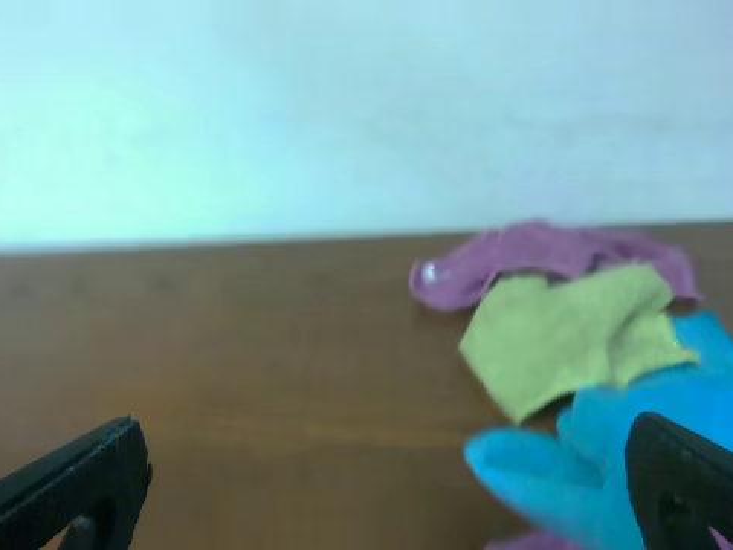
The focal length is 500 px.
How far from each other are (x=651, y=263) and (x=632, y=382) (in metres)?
0.19

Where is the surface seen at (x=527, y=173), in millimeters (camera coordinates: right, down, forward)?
(205, -129, 623)

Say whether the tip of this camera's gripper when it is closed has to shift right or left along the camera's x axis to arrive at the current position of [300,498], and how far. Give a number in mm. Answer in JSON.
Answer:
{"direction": "left", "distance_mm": 47}

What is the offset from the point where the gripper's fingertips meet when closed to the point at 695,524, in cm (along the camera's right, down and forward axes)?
(4.8, 0.3, -2.2)

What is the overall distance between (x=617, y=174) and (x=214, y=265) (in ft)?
1.72

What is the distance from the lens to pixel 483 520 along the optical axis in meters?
0.31

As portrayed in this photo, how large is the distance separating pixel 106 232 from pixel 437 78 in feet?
1.71

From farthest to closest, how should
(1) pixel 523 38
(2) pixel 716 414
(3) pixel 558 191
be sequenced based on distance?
1. (3) pixel 558 191
2. (1) pixel 523 38
3. (2) pixel 716 414

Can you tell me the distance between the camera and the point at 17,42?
61.9cm

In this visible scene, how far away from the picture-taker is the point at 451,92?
588 millimetres

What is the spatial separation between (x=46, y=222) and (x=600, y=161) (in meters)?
0.78

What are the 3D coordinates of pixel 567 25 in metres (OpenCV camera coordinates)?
(0.223, -0.277, 0.539)

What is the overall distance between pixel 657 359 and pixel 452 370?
16.2 cm

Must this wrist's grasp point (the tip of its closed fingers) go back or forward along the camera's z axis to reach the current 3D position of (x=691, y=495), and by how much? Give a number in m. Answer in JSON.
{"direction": "back", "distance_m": 0.022}

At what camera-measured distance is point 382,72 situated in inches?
23.09

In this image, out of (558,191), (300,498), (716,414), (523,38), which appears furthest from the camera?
(558,191)

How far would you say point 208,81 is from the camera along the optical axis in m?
0.62

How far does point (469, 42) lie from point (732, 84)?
0.30 metres

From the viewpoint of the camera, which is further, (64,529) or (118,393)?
(118,393)

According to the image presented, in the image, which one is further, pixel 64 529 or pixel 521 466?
pixel 521 466

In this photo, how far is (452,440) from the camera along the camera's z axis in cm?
36.6

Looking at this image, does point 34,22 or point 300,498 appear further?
point 34,22

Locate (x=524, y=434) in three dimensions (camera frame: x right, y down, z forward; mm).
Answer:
(112, 113, 349)

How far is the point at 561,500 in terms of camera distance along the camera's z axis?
26.0 centimetres

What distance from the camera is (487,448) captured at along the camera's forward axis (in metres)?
0.34

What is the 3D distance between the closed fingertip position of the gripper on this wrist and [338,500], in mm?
267

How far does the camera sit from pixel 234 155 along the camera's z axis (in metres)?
0.66
